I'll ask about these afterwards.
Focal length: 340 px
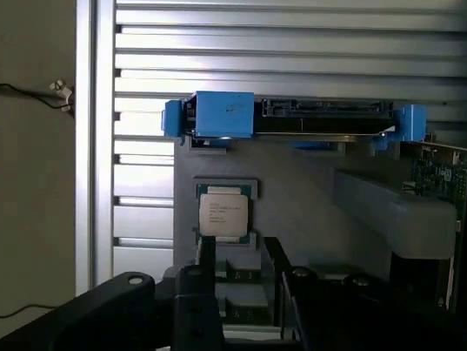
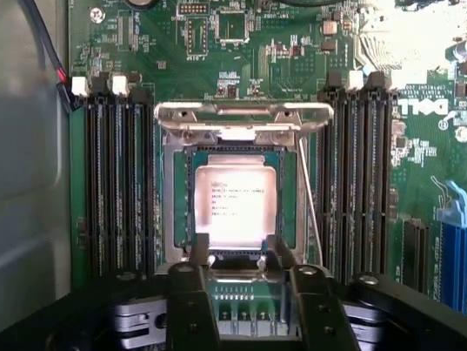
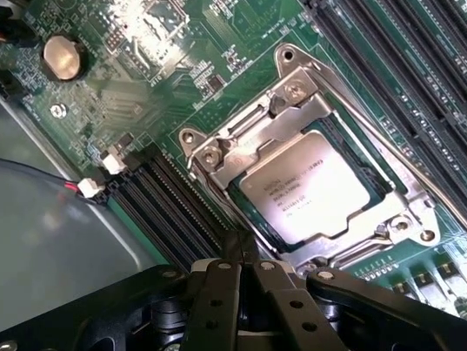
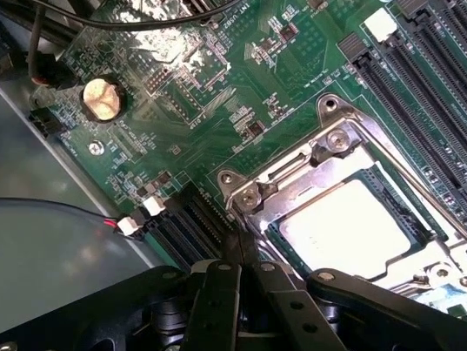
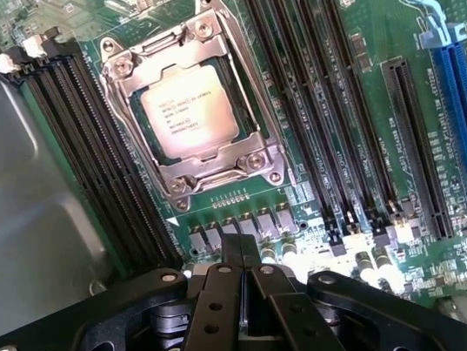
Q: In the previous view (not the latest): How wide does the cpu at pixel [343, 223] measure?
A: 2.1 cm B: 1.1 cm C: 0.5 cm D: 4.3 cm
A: D
